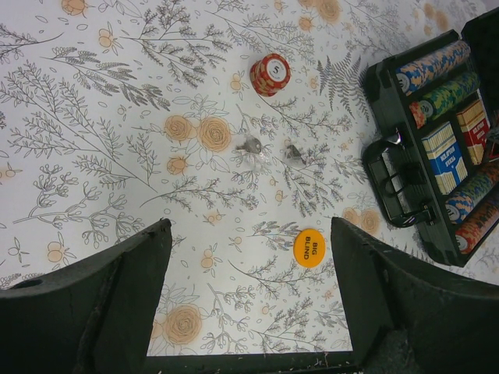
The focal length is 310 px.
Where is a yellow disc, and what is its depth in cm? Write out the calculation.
Location: (309, 248)
Opposite edges: (307, 266), (311, 229)
Apparent span = √((311 - 307)² + (266 - 229)²) = 37 px
Actual span ≈ 4.7 cm
Distance from the camera = focal length × actual span / apparent span = 310 × 4.7 / 37 = 39.4 cm
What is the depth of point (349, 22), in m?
0.450
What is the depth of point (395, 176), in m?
0.451
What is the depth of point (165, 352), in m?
0.298
